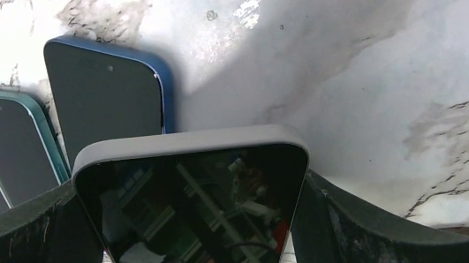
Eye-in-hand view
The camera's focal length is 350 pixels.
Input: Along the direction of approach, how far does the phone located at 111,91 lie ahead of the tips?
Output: Around 35 mm forward.
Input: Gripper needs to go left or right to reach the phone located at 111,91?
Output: I'm going with left.
